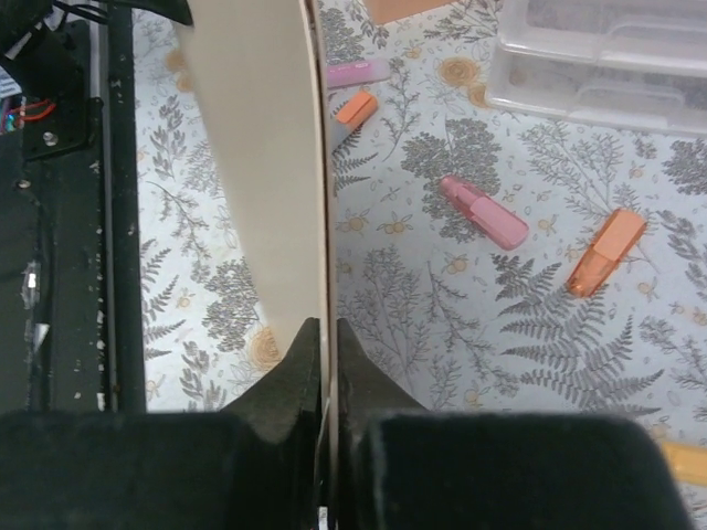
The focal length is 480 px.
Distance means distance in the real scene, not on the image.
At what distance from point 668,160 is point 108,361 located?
1.661 feet

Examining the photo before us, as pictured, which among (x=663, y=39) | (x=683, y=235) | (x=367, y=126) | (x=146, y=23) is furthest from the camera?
(x=146, y=23)

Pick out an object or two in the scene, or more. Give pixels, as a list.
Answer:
- thin folder (261, 166)

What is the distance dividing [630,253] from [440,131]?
0.632 feet

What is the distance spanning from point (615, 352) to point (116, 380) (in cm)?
38.8

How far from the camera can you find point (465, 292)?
0.386 meters

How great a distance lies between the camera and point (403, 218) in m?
0.419

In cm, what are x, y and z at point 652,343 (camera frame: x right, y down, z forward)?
(21.9, 5.8, 35.8)

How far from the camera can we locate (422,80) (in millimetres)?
484

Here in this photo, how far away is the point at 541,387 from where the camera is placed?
1.153ft

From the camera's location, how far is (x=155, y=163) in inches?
18.39

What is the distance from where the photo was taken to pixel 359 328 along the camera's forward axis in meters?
0.380

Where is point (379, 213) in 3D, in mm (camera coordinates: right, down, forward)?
(22, -45, 423)

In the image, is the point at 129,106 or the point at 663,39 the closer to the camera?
the point at 663,39

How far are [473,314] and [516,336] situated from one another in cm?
3.5

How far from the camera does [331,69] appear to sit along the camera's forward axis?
47.9 cm

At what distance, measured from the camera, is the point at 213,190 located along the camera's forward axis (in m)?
0.448

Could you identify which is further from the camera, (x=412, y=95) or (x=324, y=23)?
(x=324, y=23)
